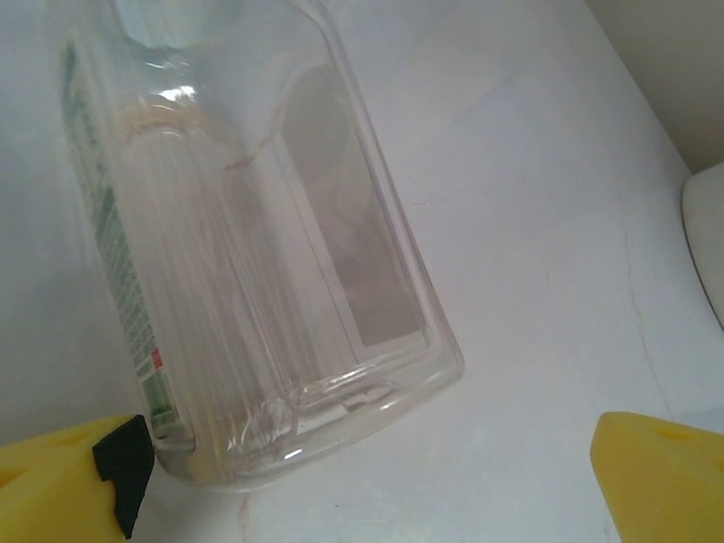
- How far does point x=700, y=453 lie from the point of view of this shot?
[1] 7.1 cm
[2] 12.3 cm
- [1]
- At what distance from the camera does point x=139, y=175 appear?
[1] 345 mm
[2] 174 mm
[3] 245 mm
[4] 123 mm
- [4]
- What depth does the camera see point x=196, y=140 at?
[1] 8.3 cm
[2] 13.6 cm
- [2]
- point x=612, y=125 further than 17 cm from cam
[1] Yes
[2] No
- [1]
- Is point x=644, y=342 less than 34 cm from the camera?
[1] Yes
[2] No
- [1]
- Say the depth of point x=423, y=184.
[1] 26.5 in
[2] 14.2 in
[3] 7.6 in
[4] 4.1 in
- [3]
